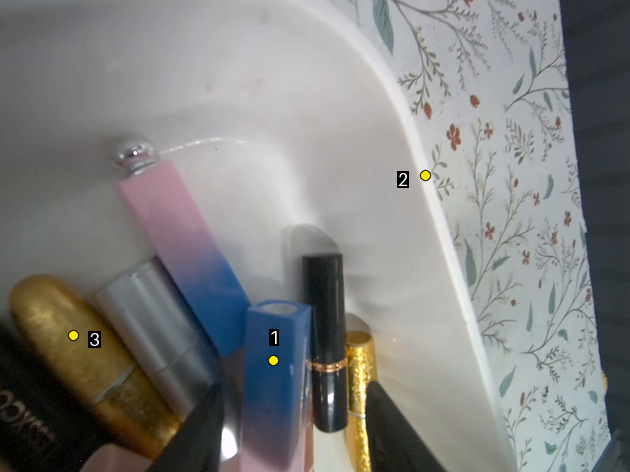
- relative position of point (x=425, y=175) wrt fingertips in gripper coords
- right: 4.0 cm, then up: 6.7 cm, then forward: 2.0 cm
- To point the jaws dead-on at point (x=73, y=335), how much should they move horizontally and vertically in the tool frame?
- left: 6.6 cm, then up: 2.8 cm
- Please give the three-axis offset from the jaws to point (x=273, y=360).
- left: 0.6 cm, then up: 1.7 cm, then back: 0.1 cm
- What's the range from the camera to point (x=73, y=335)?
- 8.1 cm
